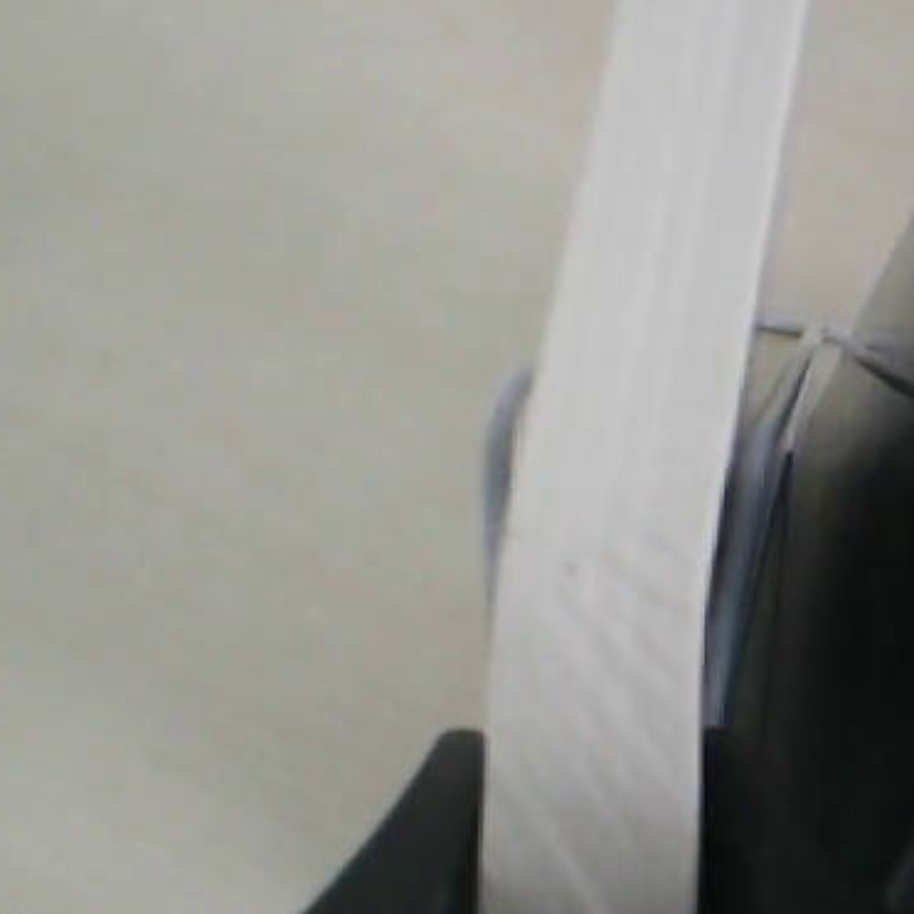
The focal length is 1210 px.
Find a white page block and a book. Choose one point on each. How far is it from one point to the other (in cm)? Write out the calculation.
White page block: pixel (612, 572), depth ≈ 9.2 cm
Book: pixel (649, 326), depth ≈ 9.7 cm
Offset across the image ≈ 2.0 cm
Depth offset = 9.7 - 9.2 = 0.5 cm
Straight-line distance = sqrt(offset across the image^2 + depth offset^2) = sqrt(2.0^2 + 0.5^2) = 2.1 cm
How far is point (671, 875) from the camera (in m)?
0.087
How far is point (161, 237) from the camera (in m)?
0.356
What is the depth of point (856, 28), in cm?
35.6
